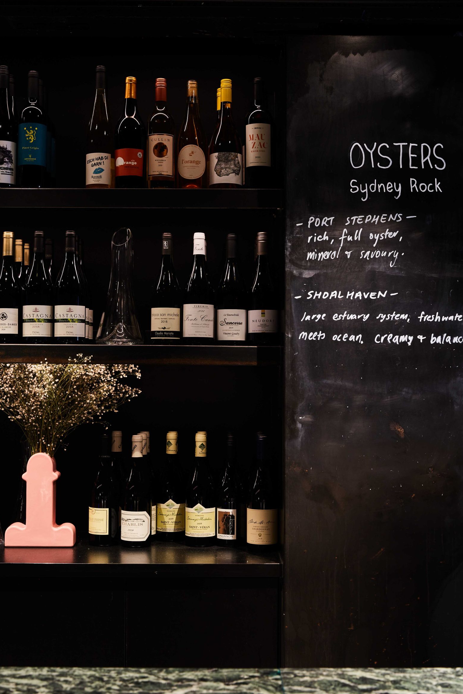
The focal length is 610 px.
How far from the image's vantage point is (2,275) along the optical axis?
1950mm

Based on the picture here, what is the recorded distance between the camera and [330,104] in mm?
1682

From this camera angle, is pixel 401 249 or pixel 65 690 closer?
pixel 65 690

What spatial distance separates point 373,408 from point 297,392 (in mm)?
210

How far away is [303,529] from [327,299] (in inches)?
24.5

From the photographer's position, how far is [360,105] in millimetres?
1684

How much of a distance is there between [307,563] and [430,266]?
87 centimetres

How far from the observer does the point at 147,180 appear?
1833 mm

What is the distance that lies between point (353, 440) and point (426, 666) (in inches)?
24.6

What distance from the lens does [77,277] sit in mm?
1928

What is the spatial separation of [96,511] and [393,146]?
133cm

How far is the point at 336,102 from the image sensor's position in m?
1.68

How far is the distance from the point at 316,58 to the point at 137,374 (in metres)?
1.01

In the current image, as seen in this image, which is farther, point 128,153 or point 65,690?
point 128,153

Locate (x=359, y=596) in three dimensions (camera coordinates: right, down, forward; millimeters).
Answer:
(340, 665, 1612)

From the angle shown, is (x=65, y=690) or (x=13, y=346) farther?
(x=13, y=346)

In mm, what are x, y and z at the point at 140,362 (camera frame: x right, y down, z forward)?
(-255, 44, 1702)

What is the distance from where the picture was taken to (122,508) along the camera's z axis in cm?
184

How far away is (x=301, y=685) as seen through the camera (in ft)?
2.02

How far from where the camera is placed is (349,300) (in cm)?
166

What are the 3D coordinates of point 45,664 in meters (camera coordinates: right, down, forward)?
(-0.49, 0.84, 1.60)
